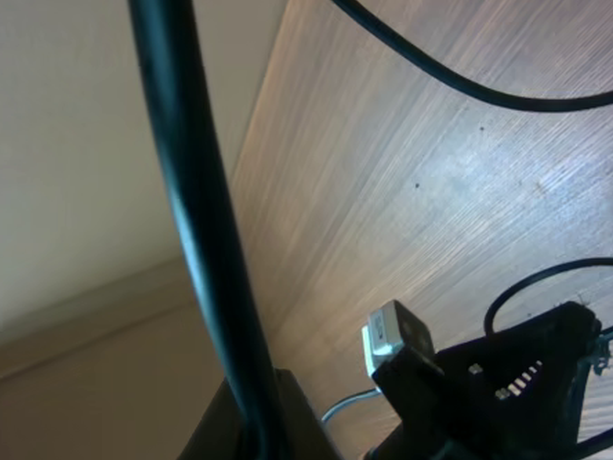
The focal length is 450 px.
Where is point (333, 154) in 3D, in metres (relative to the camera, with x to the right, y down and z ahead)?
(0.035, -0.102, 0.608)

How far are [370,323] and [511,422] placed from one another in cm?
12.8

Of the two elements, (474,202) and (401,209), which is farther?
(401,209)

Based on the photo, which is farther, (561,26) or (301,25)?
(301,25)

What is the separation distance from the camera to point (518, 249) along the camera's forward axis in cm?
43.8

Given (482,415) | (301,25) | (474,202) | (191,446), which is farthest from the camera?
(301,25)

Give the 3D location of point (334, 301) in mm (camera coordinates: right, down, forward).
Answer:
(43, 115, 728)

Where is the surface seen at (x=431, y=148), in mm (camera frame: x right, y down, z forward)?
(128, -85, 477)

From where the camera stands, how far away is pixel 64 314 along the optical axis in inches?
36.15

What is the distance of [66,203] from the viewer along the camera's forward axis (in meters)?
0.671

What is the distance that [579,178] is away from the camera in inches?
14.74

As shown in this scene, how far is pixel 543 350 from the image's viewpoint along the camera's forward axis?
0.246 m

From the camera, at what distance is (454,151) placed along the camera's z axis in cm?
45.6

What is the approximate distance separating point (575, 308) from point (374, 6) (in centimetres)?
36.2

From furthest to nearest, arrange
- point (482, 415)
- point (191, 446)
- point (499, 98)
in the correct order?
point (499, 98), point (482, 415), point (191, 446)

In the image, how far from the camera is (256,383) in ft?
0.220

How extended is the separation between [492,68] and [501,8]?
0.153ft

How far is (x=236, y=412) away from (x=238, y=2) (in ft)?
1.847

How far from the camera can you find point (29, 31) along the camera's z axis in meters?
0.420

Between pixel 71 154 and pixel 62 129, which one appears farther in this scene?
pixel 71 154

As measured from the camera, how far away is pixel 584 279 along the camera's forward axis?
39.9 centimetres

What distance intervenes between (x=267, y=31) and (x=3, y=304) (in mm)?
704

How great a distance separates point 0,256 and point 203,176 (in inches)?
31.47
